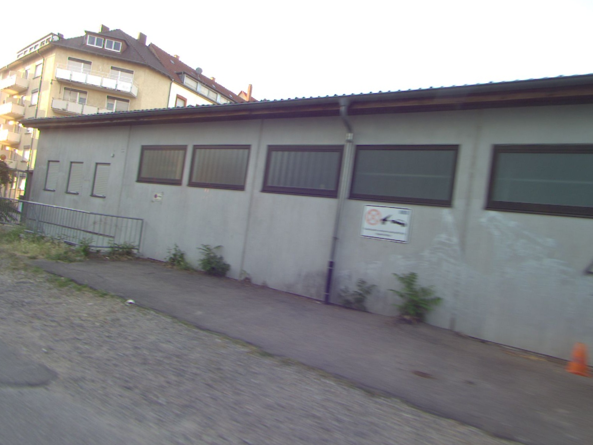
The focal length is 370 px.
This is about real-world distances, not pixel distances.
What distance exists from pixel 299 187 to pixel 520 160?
156 inches

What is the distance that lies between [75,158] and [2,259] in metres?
5.82

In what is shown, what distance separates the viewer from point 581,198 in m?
5.27

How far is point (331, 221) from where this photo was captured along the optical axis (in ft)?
23.7

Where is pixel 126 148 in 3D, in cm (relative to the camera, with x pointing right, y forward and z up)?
(-504, 1089, 208)

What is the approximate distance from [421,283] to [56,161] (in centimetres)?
1289

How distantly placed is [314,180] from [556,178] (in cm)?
410

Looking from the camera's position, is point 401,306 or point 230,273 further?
point 230,273

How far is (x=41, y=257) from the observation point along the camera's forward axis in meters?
7.97

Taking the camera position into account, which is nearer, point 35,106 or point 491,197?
point 491,197

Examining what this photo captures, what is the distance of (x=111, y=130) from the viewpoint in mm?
11365

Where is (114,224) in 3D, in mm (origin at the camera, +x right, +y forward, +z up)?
(-5384, 10831, -79)

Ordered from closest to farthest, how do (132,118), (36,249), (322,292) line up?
1. (322,292)
2. (36,249)
3. (132,118)

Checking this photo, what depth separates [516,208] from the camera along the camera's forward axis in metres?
5.67

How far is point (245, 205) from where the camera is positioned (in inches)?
330

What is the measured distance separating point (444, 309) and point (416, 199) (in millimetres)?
1853

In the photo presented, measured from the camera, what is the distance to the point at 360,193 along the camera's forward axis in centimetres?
698

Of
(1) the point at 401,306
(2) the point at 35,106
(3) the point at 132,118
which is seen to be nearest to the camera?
(1) the point at 401,306

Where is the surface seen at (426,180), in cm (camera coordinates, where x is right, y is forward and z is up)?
(228, 644, 70)

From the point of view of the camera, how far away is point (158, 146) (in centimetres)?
1015

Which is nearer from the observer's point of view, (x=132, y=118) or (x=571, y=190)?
(x=571, y=190)

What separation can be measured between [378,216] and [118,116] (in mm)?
7905

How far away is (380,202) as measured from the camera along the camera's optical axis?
678 cm
